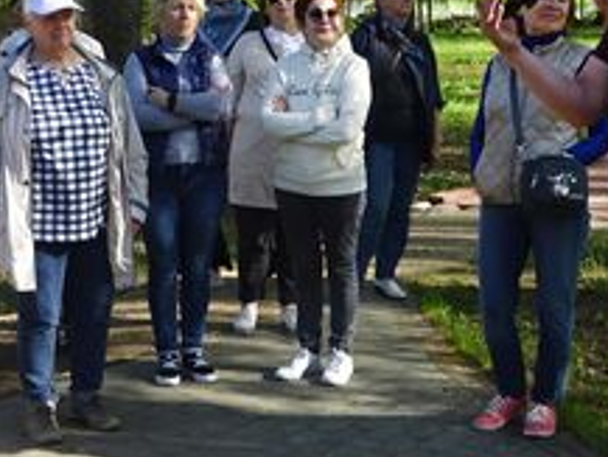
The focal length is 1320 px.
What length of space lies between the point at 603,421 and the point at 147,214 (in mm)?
2198

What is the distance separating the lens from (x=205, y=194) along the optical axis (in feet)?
20.3

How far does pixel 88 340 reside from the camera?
5549 mm

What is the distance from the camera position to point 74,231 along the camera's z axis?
533 centimetres

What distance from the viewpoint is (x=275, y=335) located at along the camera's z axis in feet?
23.5

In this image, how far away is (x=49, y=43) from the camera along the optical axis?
5335 mm

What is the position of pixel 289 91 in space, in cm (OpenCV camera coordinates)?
(-7, -62, 596)

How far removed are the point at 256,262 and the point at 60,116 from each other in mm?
2108

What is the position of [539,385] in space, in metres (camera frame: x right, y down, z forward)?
(0.97, 0.65, 5.50)

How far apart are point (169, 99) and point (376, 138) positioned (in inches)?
76.2

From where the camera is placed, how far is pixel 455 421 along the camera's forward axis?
222 inches

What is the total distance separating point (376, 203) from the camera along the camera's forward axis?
771 centimetres

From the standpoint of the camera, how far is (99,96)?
5.43 meters

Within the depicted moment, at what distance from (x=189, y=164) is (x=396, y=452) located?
5.74 ft

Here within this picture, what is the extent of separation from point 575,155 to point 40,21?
219 centimetres

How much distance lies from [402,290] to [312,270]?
2108mm

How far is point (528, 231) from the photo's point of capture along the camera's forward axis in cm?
544

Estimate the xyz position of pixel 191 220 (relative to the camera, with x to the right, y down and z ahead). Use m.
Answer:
(-0.53, -0.04, 6.17)
